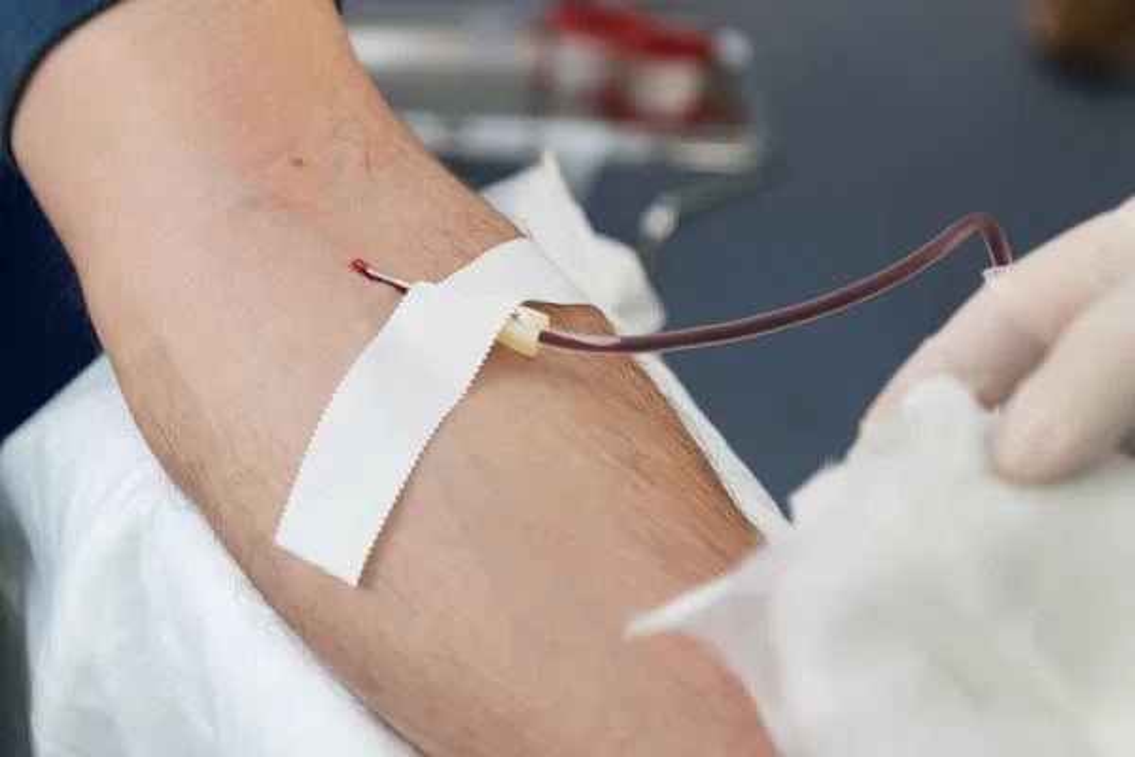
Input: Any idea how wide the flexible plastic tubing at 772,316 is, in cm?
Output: roughly 0.5cm
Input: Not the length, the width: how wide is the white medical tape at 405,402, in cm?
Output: roughly 2.9cm
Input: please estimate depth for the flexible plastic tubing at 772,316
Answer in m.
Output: roughly 0.495m
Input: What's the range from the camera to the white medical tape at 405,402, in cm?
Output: roughly 52.3cm
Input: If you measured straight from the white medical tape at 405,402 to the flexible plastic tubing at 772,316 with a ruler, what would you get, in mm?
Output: roughly 107mm
